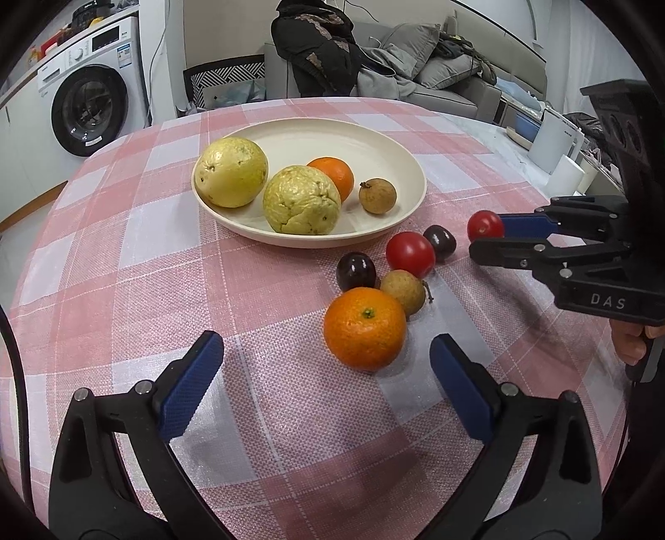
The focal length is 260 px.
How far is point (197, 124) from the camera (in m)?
0.369
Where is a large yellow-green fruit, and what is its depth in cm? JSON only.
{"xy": [232, 169], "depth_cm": 17.6}
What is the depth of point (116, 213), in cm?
21.4
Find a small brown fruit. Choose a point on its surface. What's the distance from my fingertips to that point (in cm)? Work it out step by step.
Where the fingertips would meet: pixel (325, 327), depth ≈ 13.1 cm
Small brown fruit: pixel (377, 195), depth ≈ 20.4 cm
Forward = object depth - fingertip depth = 20.4 - 13.1 = 7.3 cm
Right of the fingertips ≈ 4.3 cm
Down from the fingertips ≈ -8.8 cm
Straight-line distance = √(forward² + right² + down²) = √(7.3² + 4.3² + (-8.8)²) = 12.2 cm
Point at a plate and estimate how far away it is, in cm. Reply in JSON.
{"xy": [289, 141], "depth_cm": 30.1}
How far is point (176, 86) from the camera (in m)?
1.060
